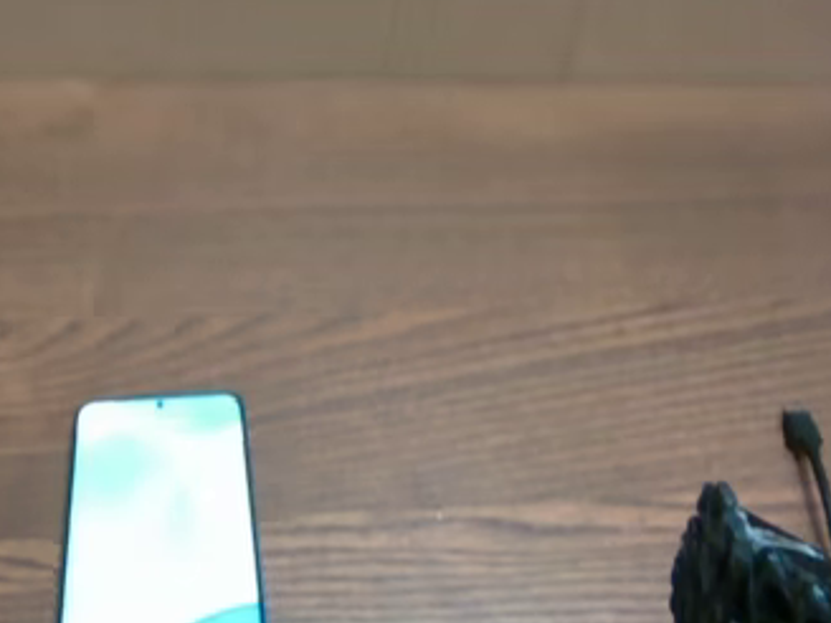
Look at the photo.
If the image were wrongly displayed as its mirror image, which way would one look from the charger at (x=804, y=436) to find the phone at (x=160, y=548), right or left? right
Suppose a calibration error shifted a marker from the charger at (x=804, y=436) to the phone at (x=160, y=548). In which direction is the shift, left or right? left
